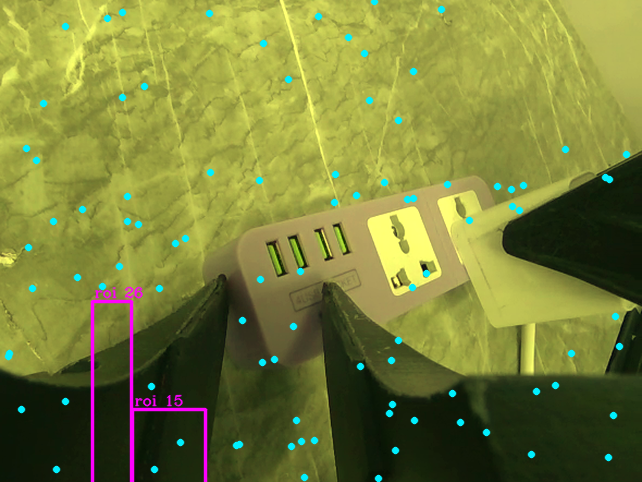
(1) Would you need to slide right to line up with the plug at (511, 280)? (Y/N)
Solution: Y
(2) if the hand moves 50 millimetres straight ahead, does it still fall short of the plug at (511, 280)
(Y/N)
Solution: N
